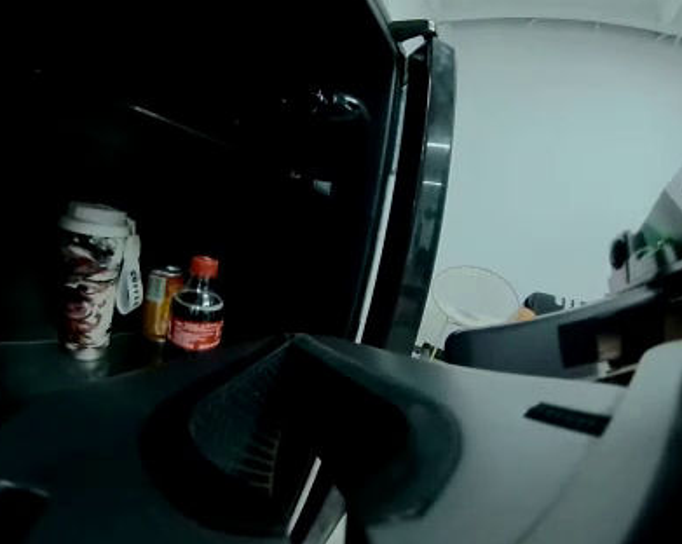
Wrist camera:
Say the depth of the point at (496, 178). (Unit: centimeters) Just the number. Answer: 170.1
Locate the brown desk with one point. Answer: no brown desk visible
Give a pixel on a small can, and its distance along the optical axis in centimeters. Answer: (159, 302), 32.0 centimeters
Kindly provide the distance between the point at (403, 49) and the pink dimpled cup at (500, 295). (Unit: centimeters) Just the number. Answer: no pink dimpled cup in this image
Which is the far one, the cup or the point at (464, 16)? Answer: point at (464, 16)
